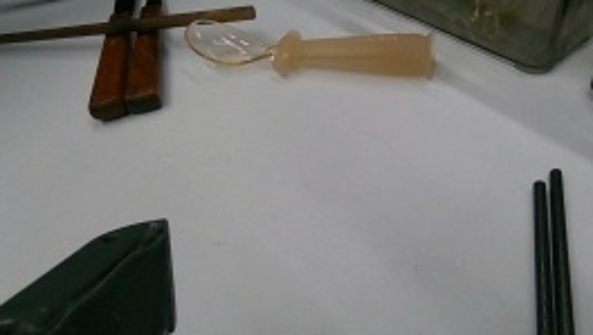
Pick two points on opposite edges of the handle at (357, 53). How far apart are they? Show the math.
Physical span ~ 7.6 cm
Opposite edges: (275, 53), (430, 53)
Apparent span = 430 - 275 = 155 px
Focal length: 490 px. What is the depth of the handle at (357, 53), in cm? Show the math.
Depth = focal length * physical span / apparent span = 490 * 7.6 / 155 = 24.0 cm
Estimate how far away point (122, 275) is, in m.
0.069
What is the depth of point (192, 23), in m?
0.267
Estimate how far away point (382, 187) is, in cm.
18.7
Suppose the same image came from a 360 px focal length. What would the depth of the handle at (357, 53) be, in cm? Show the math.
Depth = focal length * physical span / apparent span = 360 * 7.6 / 155 = 17.7 cm
